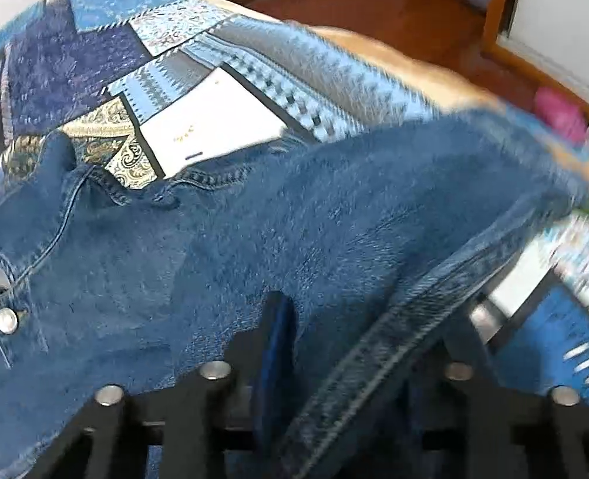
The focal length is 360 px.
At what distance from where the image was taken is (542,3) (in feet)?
2.224

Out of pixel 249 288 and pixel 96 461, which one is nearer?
pixel 96 461

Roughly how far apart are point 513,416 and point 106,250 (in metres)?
0.222

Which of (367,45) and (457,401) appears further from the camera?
(367,45)

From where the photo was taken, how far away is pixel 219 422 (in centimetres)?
7.0

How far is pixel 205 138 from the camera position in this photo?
0.830ft

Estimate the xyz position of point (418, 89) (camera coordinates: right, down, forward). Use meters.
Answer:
(0.088, -0.108, 0.233)

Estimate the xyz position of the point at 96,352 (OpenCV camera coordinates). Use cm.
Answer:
(-11.5, 6.6, 17.8)

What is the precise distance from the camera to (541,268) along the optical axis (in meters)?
0.155

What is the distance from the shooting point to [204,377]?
0.262ft

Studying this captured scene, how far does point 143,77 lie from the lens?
0.357 m

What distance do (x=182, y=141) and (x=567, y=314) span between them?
27.8 centimetres

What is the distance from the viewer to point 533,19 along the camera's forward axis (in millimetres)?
744

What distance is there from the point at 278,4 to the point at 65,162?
1.470 m

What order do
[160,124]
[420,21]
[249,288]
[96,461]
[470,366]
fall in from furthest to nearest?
[420,21]
[160,124]
[249,288]
[470,366]
[96,461]

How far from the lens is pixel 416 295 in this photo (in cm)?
10.1

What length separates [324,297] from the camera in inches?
4.61

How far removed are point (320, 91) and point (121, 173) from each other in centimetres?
17.1

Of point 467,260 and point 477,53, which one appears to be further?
point 477,53

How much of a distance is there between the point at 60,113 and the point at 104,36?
15.8cm

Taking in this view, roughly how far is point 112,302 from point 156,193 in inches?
3.12

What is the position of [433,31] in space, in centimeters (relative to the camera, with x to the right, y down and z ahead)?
(49.6, -76.6, 109.9)

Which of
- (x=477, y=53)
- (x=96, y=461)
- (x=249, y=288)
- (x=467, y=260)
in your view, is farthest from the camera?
(x=477, y=53)
